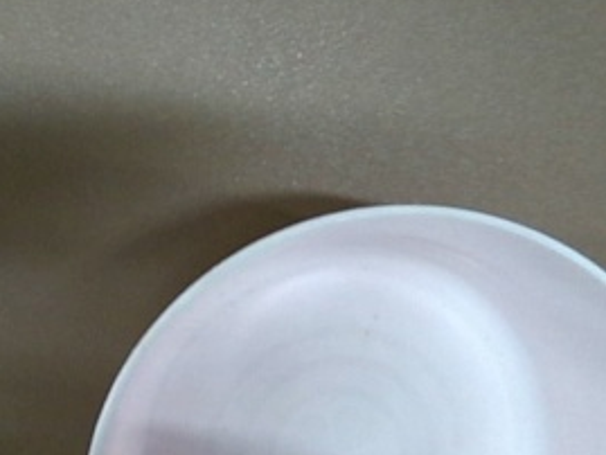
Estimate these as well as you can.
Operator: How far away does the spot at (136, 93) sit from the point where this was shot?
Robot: Seen from the camera, the spot at (136, 93) lies at a depth of 17.5 centimeters.
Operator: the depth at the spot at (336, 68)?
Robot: The spot at (336, 68) lies at roughly 18.4 centimeters from the camera.
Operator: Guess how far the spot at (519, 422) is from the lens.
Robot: The spot at (519, 422) appears at a camera distance of 19.0 centimeters.
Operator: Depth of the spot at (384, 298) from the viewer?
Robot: As far as I can tell, the spot at (384, 298) is 18.5 centimeters from the camera.
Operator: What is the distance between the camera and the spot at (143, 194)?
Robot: The spot at (143, 194) sits 17.8 centimeters from the camera.
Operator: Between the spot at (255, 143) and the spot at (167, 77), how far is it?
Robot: The spot at (167, 77) and the spot at (255, 143) sit about 2.3 centimeters from each other.
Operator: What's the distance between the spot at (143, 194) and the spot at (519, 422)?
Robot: The estimated distance from the spot at (519, 422) to the spot at (143, 194) is 9.0 centimeters.
